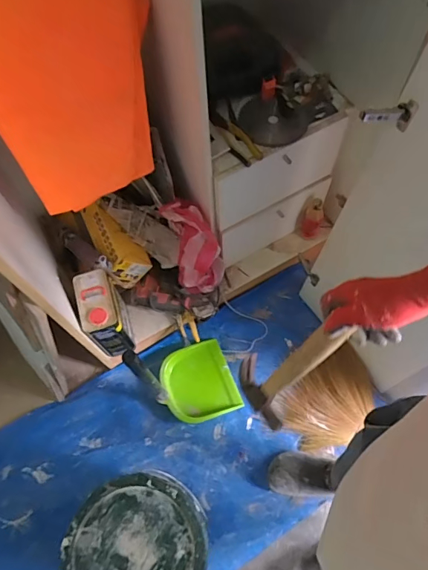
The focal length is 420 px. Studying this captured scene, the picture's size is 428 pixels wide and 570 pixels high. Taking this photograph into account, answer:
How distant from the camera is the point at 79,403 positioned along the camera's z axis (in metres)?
1.334

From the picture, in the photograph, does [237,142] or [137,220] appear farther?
[137,220]

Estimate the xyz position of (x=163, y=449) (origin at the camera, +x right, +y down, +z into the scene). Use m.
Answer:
(-0.155, 0.500, 1.273)

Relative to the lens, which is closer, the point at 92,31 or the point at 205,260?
the point at 92,31

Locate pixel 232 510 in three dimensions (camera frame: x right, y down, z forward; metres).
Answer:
(0.055, 0.652, 1.208)

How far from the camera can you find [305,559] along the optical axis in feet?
3.608

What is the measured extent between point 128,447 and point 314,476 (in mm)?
552

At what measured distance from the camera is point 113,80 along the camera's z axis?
80.0cm

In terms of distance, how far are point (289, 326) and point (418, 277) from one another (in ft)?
3.049

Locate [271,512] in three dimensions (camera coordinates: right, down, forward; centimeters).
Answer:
(16.4, 65.0, 119.7)

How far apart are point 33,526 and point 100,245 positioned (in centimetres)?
84.0

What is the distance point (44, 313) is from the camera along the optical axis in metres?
0.869

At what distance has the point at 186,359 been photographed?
1335 mm

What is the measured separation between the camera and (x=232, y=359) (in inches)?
54.23

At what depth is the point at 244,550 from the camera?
1161 mm

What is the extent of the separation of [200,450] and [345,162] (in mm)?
949

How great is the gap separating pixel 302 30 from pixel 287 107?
6.54 inches

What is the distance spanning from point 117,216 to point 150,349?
0.436 metres

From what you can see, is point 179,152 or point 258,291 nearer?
point 179,152

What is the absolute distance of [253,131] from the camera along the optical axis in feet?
3.386

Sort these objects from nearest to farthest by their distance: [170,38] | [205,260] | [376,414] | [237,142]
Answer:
[376,414], [170,38], [237,142], [205,260]

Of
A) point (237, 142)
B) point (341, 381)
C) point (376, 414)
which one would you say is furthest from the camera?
point (341, 381)

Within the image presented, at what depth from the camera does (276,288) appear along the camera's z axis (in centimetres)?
143.6
